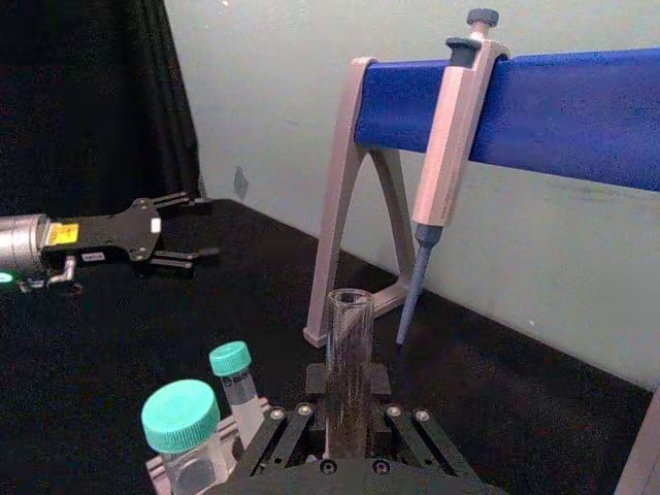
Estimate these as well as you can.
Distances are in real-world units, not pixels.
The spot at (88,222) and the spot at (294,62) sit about 37.9 centimetres from each other.
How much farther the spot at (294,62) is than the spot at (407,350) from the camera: 18.9 centimetres.
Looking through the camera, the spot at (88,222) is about 38.2 centimetres away.
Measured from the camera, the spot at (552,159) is 23.8 centimetres away.
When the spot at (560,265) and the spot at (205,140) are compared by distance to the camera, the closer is the spot at (560,265).
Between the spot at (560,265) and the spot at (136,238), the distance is 39.8 centimetres.
